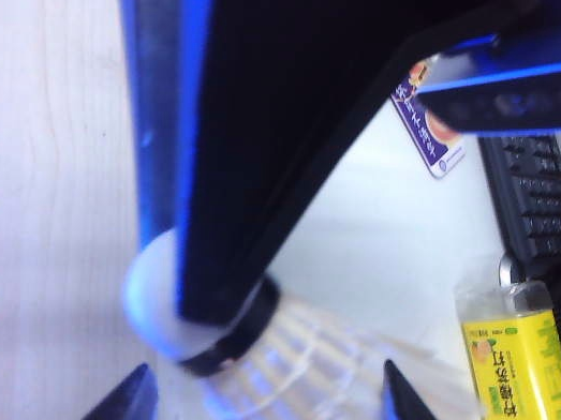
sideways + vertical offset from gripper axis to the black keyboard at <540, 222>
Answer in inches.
right 8.2, down 7.5
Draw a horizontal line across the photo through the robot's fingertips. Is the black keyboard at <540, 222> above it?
yes
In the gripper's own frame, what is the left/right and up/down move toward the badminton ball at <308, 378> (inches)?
right 0.3, down 0.1
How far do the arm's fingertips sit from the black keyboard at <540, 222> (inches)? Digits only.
16.4
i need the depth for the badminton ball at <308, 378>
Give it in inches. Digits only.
3.8
